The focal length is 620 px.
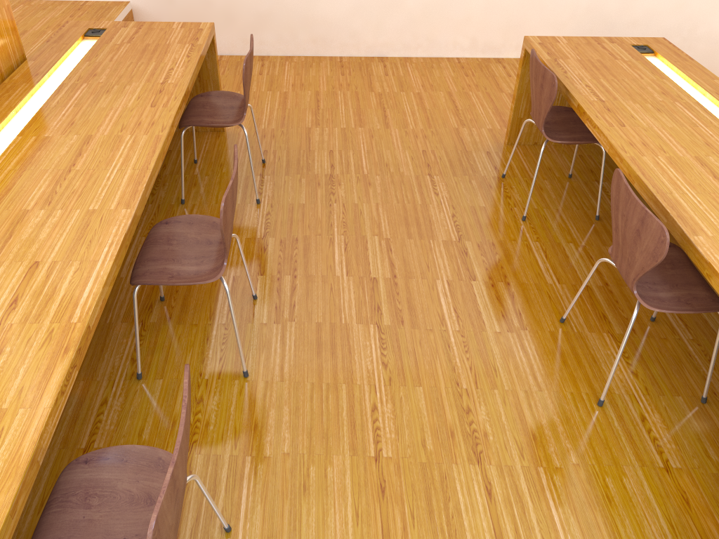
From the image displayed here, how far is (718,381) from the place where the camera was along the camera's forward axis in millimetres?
2192

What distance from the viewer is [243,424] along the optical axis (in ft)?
6.52

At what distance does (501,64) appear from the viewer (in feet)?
15.2

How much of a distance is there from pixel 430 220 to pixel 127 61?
61.4 inches

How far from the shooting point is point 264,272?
260cm

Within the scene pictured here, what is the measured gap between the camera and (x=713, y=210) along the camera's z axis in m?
1.94

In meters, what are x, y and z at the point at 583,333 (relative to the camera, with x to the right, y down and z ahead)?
(0.85, 0.24, 2.36)

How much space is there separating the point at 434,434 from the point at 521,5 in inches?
144

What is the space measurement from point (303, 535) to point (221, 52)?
385 centimetres

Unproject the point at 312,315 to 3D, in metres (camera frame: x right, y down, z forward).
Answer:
(-0.18, 0.18, 2.40)

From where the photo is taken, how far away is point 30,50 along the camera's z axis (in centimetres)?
354

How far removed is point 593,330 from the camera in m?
2.38

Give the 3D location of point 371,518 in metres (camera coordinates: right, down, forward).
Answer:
(0.03, 0.70, 1.74)

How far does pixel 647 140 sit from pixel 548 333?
81cm

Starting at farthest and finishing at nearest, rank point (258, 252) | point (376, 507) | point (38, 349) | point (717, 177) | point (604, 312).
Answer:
point (258, 252) → point (604, 312) → point (717, 177) → point (376, 507) → point (38, 349)

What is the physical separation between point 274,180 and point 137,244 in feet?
2.61

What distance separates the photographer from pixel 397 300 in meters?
2.48

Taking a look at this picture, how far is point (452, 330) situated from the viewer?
2359 millimetres

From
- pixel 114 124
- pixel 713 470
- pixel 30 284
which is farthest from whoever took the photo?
pixel 114 124

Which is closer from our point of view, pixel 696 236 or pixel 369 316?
pixel 696 236

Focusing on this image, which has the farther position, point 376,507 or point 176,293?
point 176,293

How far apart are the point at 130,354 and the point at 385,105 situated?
2439mm

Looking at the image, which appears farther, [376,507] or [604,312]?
[604,312]
